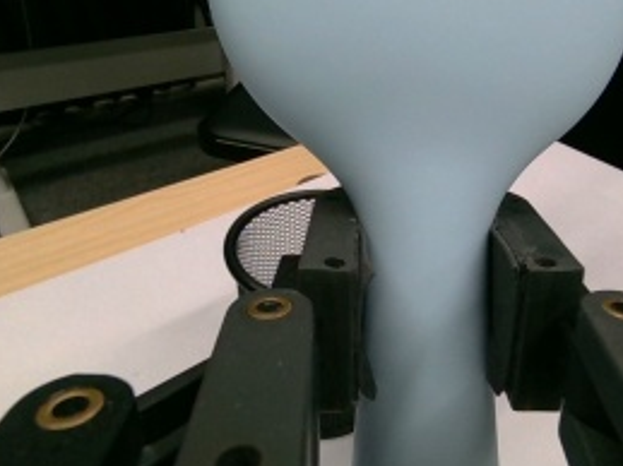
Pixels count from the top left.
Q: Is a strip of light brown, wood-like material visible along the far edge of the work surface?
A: Yes, a light brown, wood-like strip is visible along the far edge.
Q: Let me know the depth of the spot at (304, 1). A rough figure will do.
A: 78 millimeters.
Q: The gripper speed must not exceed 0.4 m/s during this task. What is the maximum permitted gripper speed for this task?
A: 0.4 m/s
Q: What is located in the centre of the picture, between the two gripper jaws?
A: A smooth, light blue object with a narrow neck and a wide, rounded upper part
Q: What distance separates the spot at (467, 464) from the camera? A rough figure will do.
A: 89 millimeters.
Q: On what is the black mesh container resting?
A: On a white surface
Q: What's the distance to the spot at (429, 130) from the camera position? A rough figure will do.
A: 84 millimeters.
